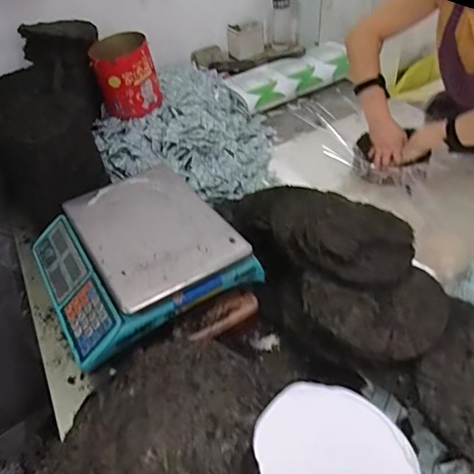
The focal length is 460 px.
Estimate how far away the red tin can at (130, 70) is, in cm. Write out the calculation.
Edges: (113, 34), (138, 118)
Real size ≈ 23.6 cm
Apparent size = √((138 − 113)² + (118 − 34)²) = 88 px
Distance = focal length × real size / apparent size = 460 × 23.6 / 88 = 123.4 cm
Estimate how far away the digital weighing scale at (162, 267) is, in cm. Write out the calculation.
Edges: (66, 341), (250, 245)
Real size ≈ 36.7 cm
Apparent size = √((250 − 66)² + (341 − 245)²) = 208 px
Distance = focal length × real size / apparent size = 460 × 36.7 / 208 = 81.2 cm
